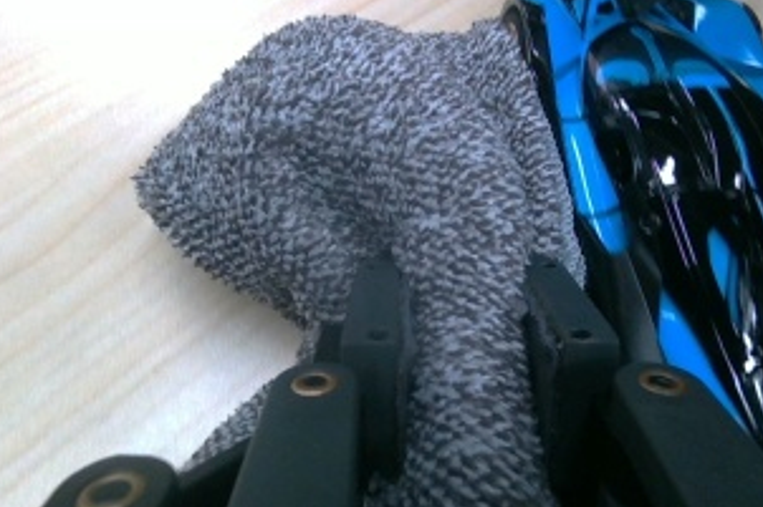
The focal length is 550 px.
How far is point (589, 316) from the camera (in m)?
0.071
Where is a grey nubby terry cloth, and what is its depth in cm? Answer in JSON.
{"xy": [365, 147], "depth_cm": 8.6}
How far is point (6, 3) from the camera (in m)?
0.153
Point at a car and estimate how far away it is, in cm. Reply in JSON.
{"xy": [696, 185], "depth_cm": 10.9}
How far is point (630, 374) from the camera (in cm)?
6.6
